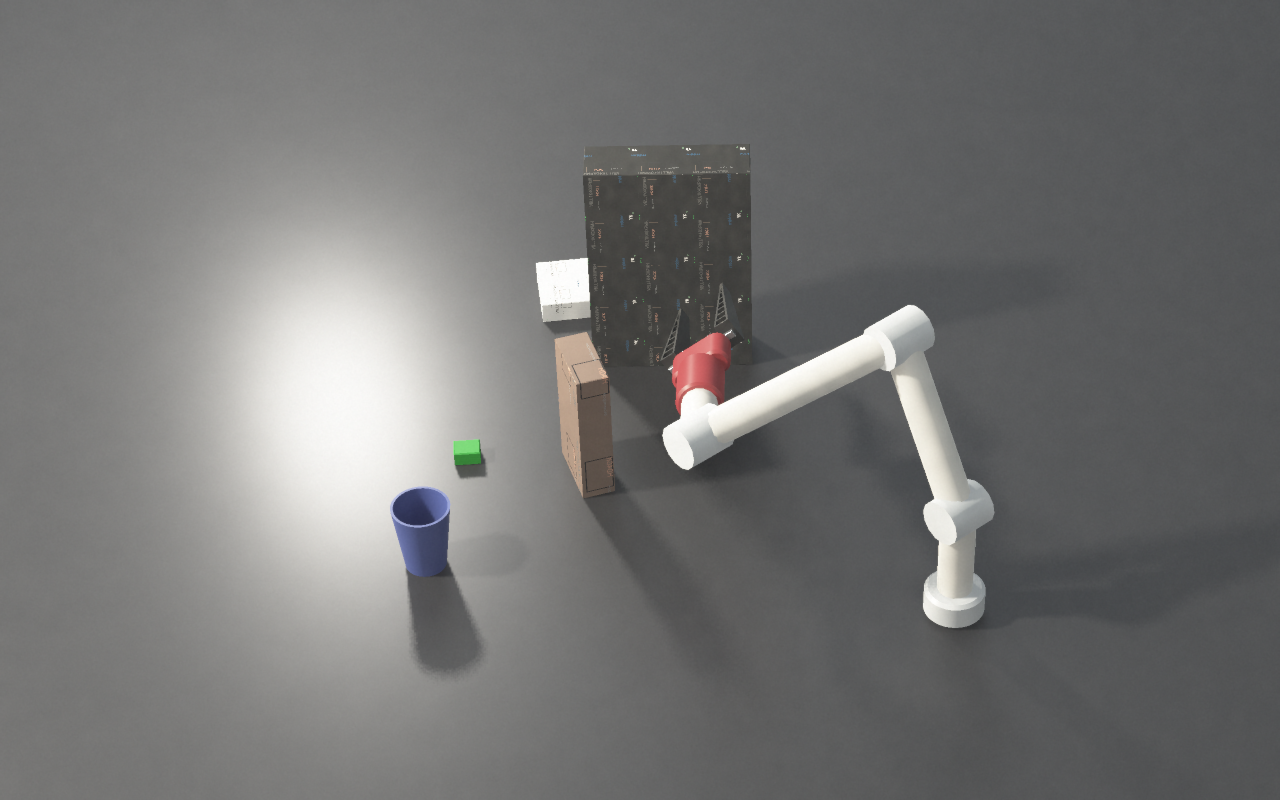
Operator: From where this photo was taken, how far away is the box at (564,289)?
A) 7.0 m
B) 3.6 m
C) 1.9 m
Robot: B) 3.6 m
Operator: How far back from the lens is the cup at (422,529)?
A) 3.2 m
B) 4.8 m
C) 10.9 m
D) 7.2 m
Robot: A) 3.2 m
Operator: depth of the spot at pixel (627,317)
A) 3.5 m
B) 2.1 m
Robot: A) 3.5 m
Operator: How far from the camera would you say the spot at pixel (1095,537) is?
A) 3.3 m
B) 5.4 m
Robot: A) 3.3 m
